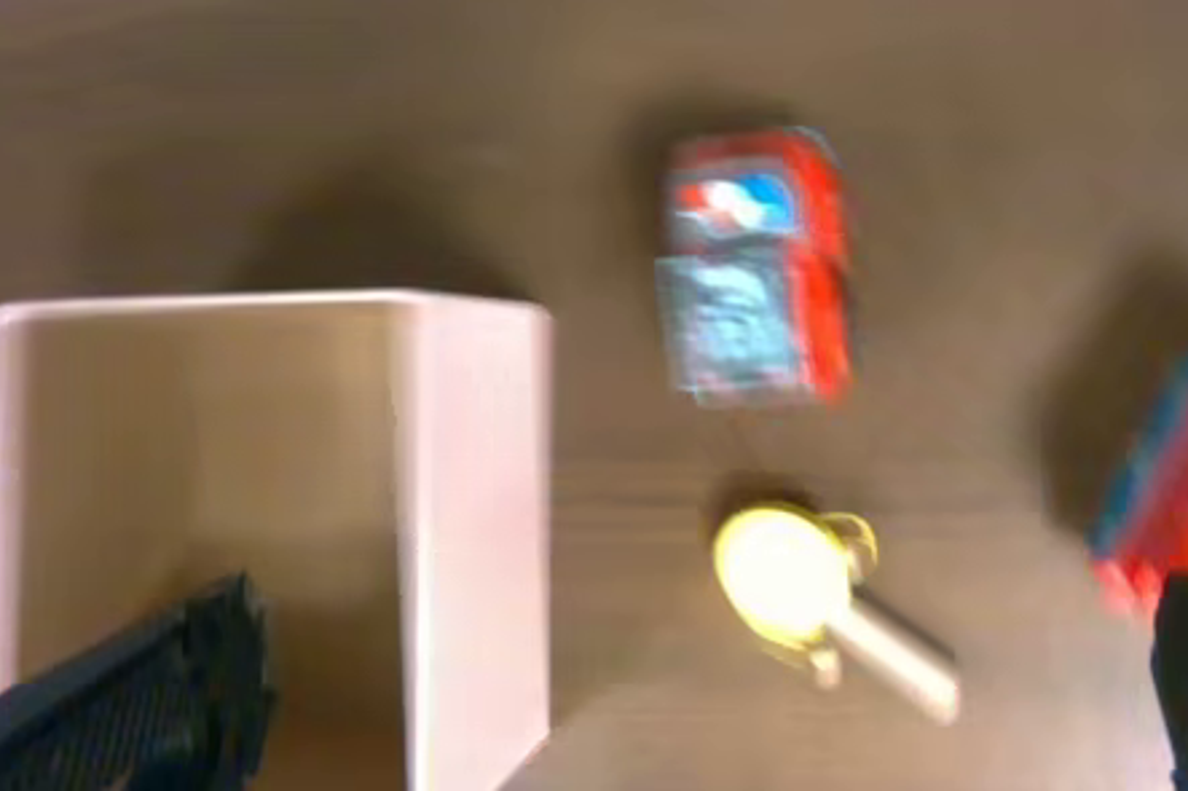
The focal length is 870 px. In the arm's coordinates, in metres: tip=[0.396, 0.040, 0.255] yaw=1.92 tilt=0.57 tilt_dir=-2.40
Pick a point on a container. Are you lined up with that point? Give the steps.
Container: pixel (282, 438)
Going straight down, the gripper lands at: (847, 451)
Error right in the picture ≈ -0.253 m
Error up in the picture ≈ 0.000 m
Picture right, in the arm's axes = (cos(yaw), sin(yaw)) = (cos(1.92), sin(1.92)) = (-0.342, 0.940)
Picture up, in the arm's axes = (-sin(yaw), cos(yaw)) = (-0.940, -0.342)
Move = error right × picture right + error up × picture up = -0.253 × (-0.342, 0.940) + 0.000 × (-0.940, -0.342) = (0.087, -0.238) m
Target = tip + move = (0.396, 0.040) + (0.087, -0.238) = (0.483, -0.198) m
Distance to move = √(0.087² + (-0.238)²) = 0.253 m
Lined up (within 0.02 m)? 0.253 ≥ 0.02, so no
